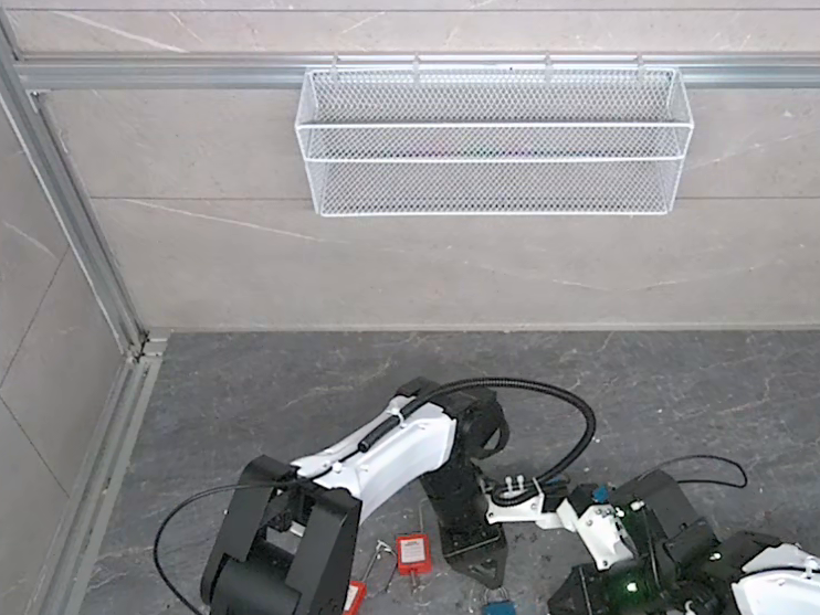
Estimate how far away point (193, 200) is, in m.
1.08
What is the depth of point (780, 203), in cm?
109.7
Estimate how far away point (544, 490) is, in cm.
86.2
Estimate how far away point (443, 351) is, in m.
1.22
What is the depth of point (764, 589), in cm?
61.9
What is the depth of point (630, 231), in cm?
113.3
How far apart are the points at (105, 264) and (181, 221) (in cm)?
13.8
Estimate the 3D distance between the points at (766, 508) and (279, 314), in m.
0.77
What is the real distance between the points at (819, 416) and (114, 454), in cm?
98.8
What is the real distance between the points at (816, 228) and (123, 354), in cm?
105.3
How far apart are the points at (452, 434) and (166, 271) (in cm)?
66.0
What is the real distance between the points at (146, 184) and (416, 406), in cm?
59.8
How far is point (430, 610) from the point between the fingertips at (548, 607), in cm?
14.9
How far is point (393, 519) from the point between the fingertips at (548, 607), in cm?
24.5
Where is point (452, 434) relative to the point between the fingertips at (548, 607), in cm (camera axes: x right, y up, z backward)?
-10.1, 19.6, 13.8
